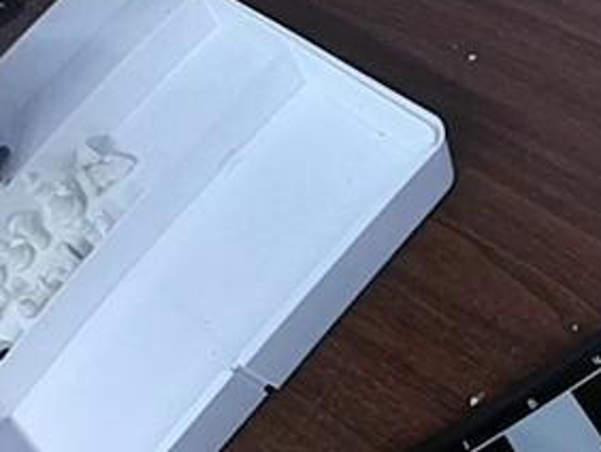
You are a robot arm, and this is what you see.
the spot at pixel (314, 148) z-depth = 37 cm
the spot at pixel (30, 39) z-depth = 43 cm
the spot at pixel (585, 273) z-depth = 30 cm
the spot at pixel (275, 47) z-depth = 38 cm
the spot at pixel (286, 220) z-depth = 35 cm
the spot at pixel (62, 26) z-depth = 44 cm
